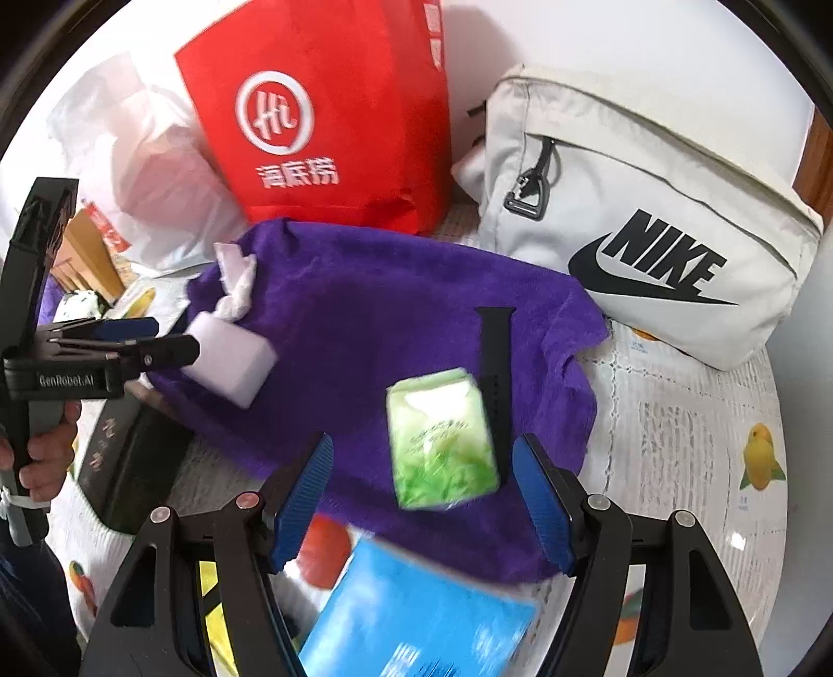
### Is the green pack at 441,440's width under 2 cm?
no

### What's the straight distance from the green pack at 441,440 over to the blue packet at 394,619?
around 10 cm

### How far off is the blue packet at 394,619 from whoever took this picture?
around 10 cm

